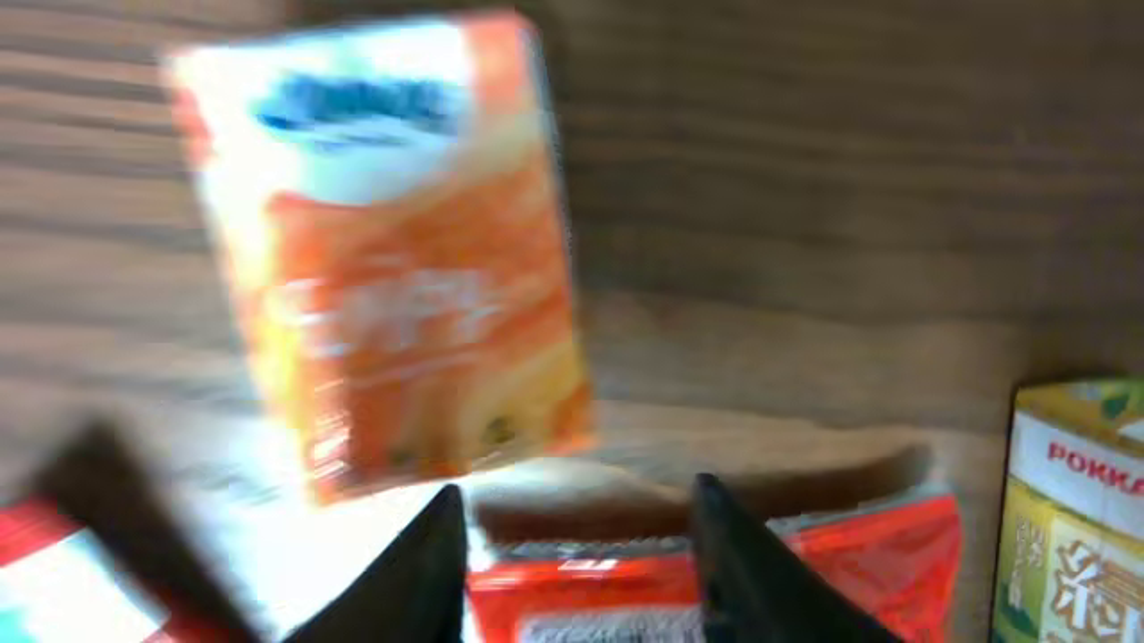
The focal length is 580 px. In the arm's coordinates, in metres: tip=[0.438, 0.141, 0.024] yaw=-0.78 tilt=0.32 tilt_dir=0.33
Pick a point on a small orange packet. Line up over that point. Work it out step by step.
Small orange packet: pixel (403, 252)
Going straight down, the gripper lands at: (543, 454)
Offset right in the image ≈ -0.026 m
Offset up in the image ≈ 0.045 m
Image right, in the arm's axes = (cos(yaw), sin(yaw)) = (cos(-0.78), sin(-0.78)) = (0.711, -0.703)
Image up, in the arm's axes = (-sin(yaw), cos(yaw)) = (0.703, 0.711)
Move = offset right · image right + offset up · image up = -0.026 · (0.711, -0.703) + 0.045 · (0.703, 0.711) = (0.013, 0.050) m
Target = tip + move = (0.438, 0.141) + (0.013, 0.050) = (0.451, 0.191) m
Length of the move = √(0.013² + 0.050²) = 0.052 m
Lined up before moving (within 0.02 m)? 0.052 ≥ 0.02, so no
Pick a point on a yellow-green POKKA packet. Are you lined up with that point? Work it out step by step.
Yellow-green POKKA packet: pixel (1082, 520)
Going straight down, the gripper lands at: (543, 454)
Offset right in the image ≈ 0.115 m
Offset up in the image ≈ -0.013 m
Image right, in the arm's axes = (cos(yaw), sin(yaw)) = (cos(-0.78), sin(-0.78)) = (0.711, -0.703)
Image up, in the arm's axes = (-sin(yaw), cos(yaw)) = (0.703, 0.711)
Move = offset right · image right + offset up · image up = 0.115 · (0.711, -0.703) + (-0.013) · (0.703, 0.711) = (0.073, -0.090) m
Target = tip + move = (0.438, 0.141) + (0.073, -0.090) = (0.511, 0.051) m
Length of the move = √(0.073² + (-0.090)²) = 0.116 m
Lined up (within 0.02 m)? 0.116 ≥ 0.02, so no
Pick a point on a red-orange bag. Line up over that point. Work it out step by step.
Red-orange bag: pixel (626, 586)
Going straight down, the gripper lands at: (543, 454)
Offset right in the image ≈ 0.015 m
Offset up in the image ≈ -0.023 m
Image right, in the arm's axes = (cos(yaw), sin(yaw)) = (cos(-0.78), sin(-0.78)) = (0.711, -0.703)
Image up, in the arm's axes = (-sin(yaw), cos(yaw)) = (0.703, 0.711)
Move = offset right · image right + offset up · image up = 0.015 · (0.711, -0.703) + (-0.023) · (0.703, 0.711) = (-0.006, -0.027) m
Target = tip + move = (0.438, 0.141) + (-0.006, -0.027) = (0.432, 0.114) m
Length of the move = √((-0.006)² + (-0.027)²) = 0.028 m
Lined up before moving (within 0.02 m)? 0.028 ≥ 0.02, so no
